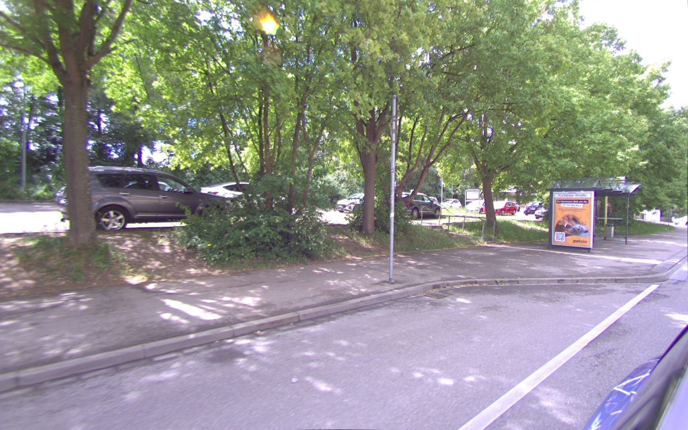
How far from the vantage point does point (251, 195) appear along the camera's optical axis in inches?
358

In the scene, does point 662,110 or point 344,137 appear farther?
point 662,110

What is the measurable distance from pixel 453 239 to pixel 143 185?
1114cm

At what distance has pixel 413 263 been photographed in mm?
9211

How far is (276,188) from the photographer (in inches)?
320

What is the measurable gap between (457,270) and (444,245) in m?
4.70

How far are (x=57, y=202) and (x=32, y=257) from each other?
4.02ft

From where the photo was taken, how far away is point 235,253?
8.37 m

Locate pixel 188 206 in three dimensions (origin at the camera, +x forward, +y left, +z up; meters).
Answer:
(10.51, 4.46, 0.13)

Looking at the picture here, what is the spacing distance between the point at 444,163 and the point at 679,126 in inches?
572

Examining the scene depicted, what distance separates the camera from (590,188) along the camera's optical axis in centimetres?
1388

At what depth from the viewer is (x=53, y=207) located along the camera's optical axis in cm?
708

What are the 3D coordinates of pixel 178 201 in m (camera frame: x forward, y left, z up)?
(9.16, 4.14, 0.24)

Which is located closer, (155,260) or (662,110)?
(155,260)

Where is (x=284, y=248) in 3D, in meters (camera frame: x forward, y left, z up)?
(9.12, 1.42, -0.92)

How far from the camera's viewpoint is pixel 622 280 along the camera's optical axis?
26.6 ft

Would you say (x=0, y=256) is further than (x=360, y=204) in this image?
No

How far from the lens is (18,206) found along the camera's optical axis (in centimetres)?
1605

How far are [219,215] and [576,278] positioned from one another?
28.5 ft

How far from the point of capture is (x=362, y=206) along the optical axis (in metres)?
12.7

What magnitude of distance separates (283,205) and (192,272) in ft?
11.3

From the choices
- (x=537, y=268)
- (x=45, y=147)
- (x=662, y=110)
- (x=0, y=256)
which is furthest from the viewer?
(x=45, y=147)

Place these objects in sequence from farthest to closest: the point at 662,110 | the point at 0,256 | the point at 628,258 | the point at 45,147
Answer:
the point at 45,147 → the point at 662,110 → the point at 628,258 → the point at 0,256
